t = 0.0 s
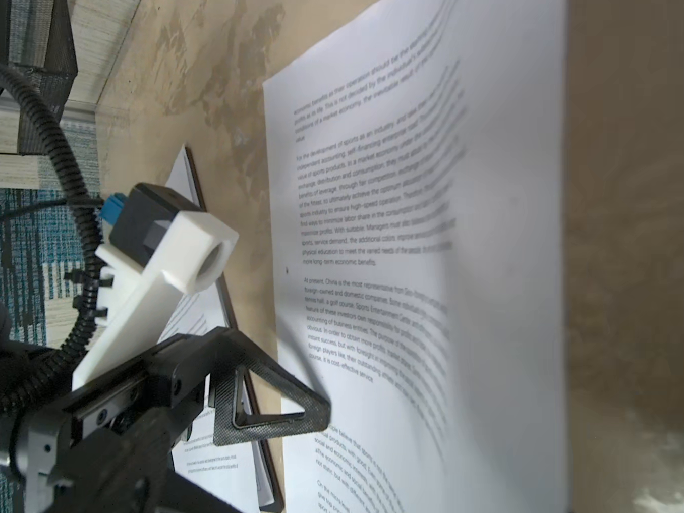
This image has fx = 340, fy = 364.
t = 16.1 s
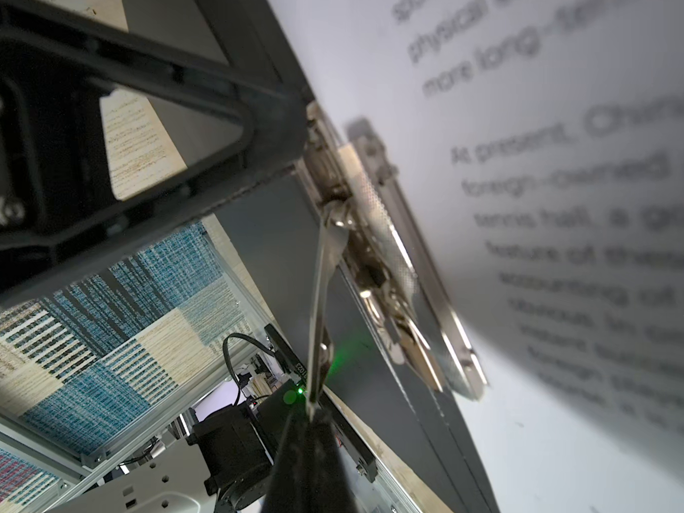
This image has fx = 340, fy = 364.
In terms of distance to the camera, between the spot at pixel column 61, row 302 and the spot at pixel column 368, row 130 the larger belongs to the spot at pixel column 61, row 302.
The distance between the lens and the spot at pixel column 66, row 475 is 59.5 cm.
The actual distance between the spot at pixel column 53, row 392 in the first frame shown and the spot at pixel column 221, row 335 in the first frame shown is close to 8.9 cm.
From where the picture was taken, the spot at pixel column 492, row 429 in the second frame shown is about 11.9 cm away.
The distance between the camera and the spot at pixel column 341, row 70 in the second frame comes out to 6.9 cm.
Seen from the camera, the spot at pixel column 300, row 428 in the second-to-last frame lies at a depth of 21.3 cm.
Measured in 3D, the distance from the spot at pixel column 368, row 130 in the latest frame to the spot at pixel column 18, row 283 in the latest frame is 8.4 cm.
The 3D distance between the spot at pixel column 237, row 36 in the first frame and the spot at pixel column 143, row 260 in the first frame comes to 19.3 cm.
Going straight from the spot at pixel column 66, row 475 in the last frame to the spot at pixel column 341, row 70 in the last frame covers 83.9 cm.
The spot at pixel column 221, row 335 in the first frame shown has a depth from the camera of 21.6 cm.
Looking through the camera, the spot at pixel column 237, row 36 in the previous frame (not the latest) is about 24.9 cm away.
